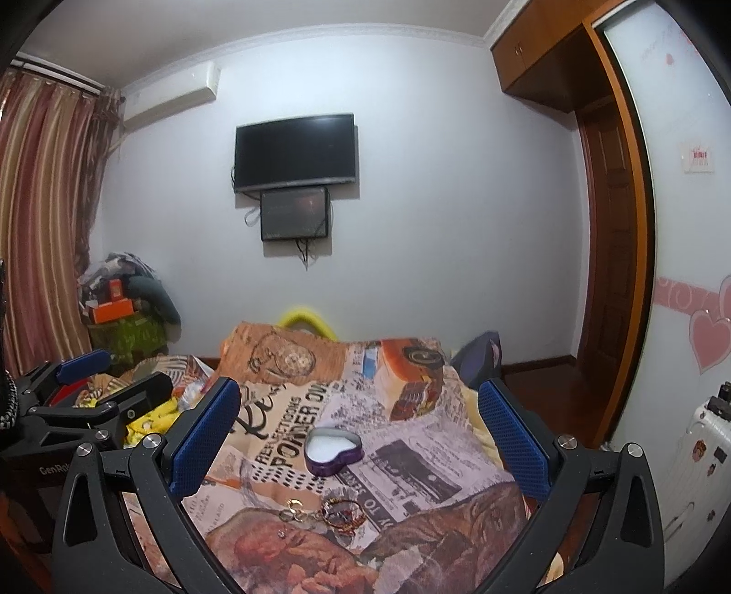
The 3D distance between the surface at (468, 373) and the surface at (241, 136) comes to 1.9 m.
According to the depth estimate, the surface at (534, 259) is 1.6 m from the camera.
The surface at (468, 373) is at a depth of 1.5 m.
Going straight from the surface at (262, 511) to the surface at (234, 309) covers 1.6 m.
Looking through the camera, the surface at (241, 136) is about 1.4 m away.
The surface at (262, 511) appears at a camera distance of 0.3 m.
